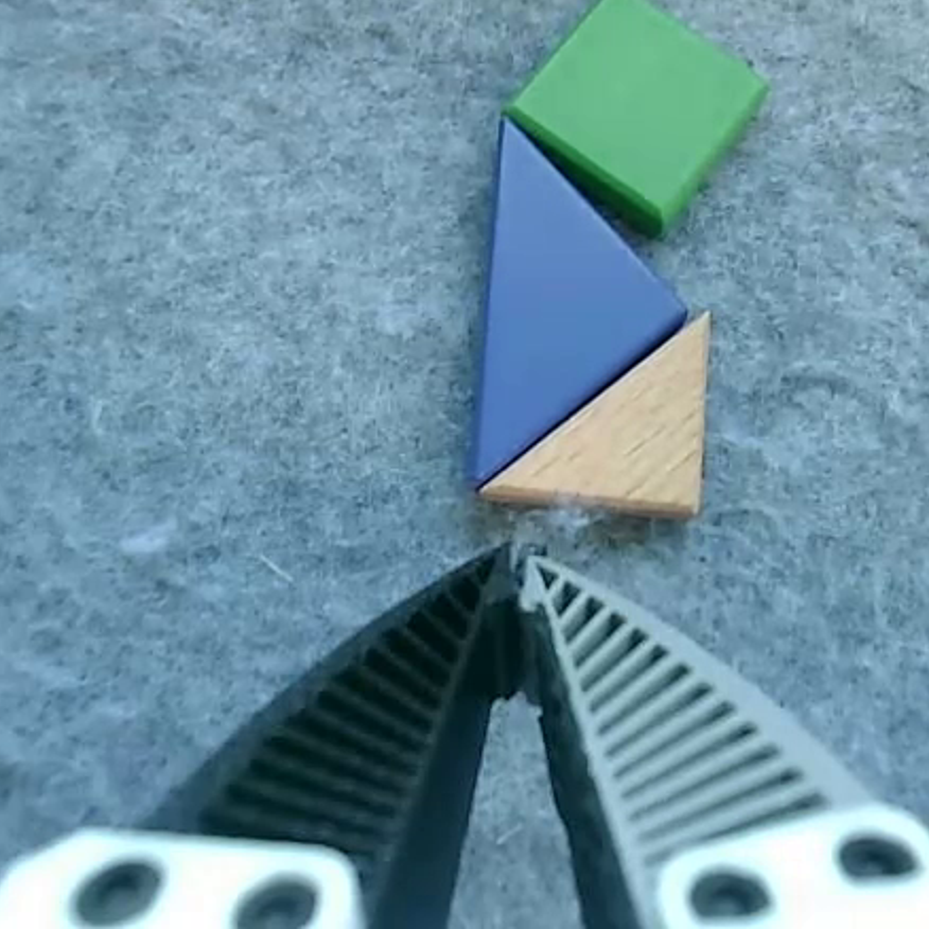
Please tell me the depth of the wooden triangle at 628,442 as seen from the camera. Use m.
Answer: 0.146 m
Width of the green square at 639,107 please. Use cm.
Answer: 3.2 cm
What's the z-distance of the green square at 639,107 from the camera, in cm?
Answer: 16.0 cm
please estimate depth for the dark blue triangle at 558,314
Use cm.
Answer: 15.0 cm
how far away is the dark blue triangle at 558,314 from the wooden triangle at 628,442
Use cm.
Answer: 2.3 cm
